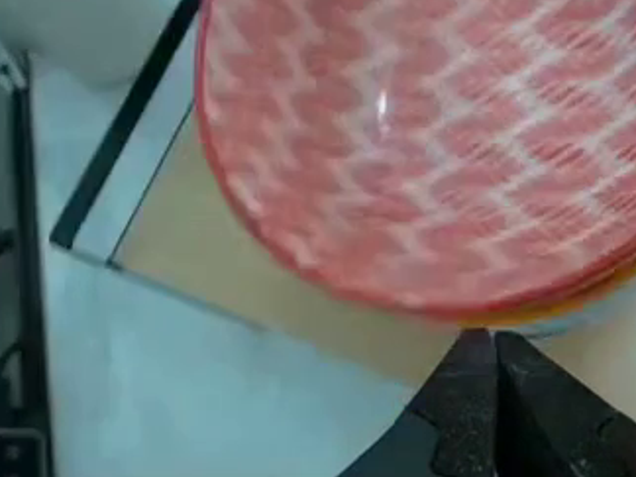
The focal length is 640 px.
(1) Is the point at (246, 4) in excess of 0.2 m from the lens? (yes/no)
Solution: No.
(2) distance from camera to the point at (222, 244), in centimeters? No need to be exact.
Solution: 29 cm.
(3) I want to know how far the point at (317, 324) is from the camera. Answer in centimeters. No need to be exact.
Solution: 26 cm.
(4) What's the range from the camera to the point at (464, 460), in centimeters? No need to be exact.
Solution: 6 cm.
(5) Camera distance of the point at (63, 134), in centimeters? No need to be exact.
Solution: 55 cm.
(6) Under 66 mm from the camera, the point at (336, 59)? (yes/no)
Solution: No.
